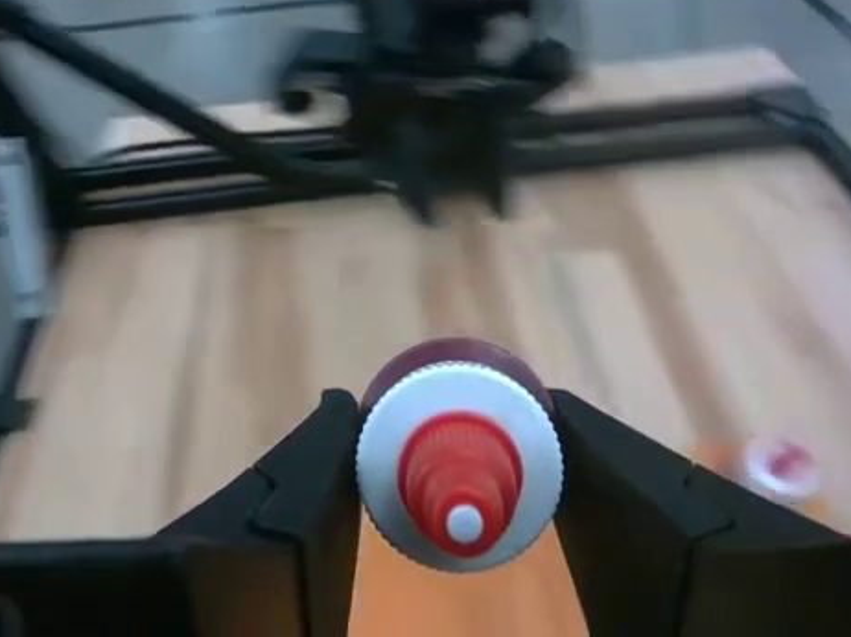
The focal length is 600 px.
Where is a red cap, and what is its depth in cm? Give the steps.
Pixel: (459, 477)
Edge pixels: (414, 432), (507, 524)
Size in pixels = √((507 − 414)² + (524 − 432)²) = 131 px
Physical size ≈ 1.6 cm
Depth = focal length × physical size ÷ size in pixels = 600 × 1.6 ÷ 131 = 7.3 cm
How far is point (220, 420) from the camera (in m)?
0.442
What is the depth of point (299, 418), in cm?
43.9
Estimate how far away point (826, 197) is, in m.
0.544
